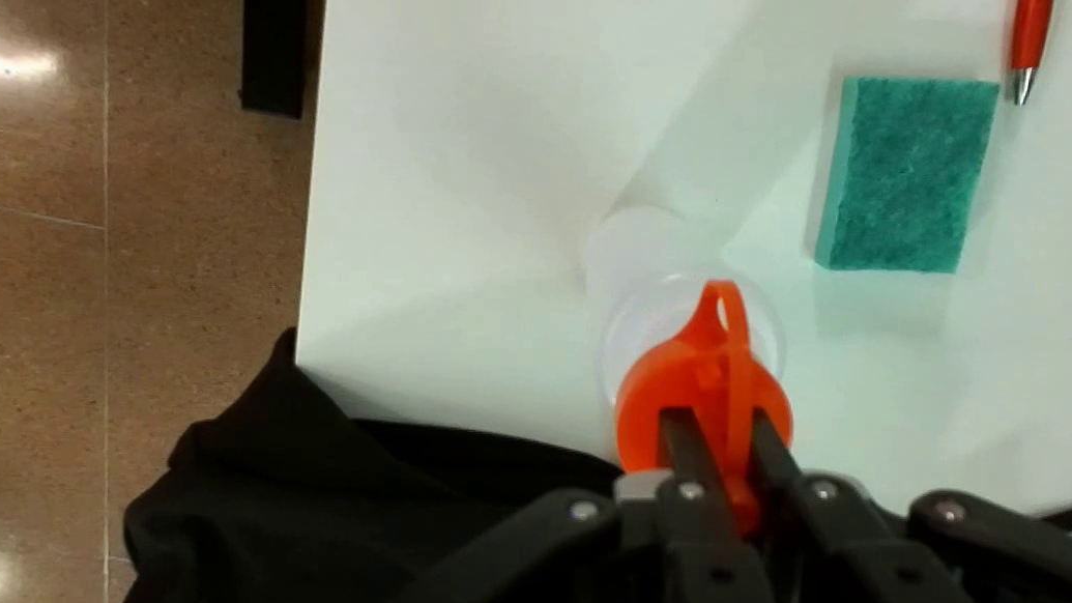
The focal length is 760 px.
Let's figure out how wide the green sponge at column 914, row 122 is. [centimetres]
6.2cm

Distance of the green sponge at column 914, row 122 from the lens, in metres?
0.324m

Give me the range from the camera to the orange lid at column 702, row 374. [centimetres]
16.5cm

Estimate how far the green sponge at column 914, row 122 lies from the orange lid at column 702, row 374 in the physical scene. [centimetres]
22.4cm

